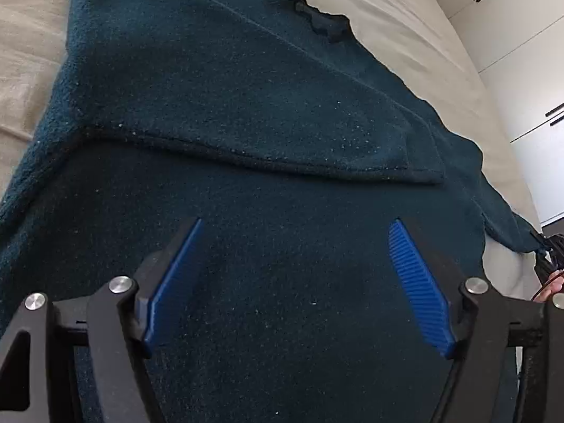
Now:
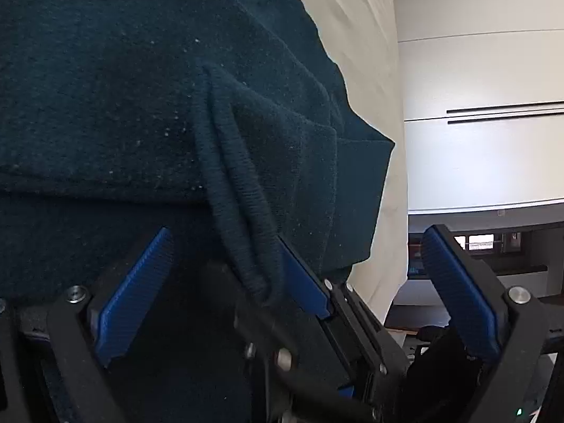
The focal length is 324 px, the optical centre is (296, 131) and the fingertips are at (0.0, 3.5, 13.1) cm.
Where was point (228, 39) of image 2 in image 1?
[353, 98]
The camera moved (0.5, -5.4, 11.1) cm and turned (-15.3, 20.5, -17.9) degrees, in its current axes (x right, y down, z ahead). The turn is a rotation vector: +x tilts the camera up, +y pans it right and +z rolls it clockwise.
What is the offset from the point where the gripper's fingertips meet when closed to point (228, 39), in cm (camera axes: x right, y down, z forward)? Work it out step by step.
Same point in image 1: (353, 98)
Lens distortion: too large to triangulate
Depth by eye ≈ 16.1 cm
Right of the camera ≈ -3.6 cm
Down from the camera ≈ -4.8 cm
Offset = (right, down, depth) - fingertips = (-3.6, -4.8, 16.1) - (0.0, 3.5, 13.1) = (-3.6, -8.3, 3.0) cm
Between the fingers? no
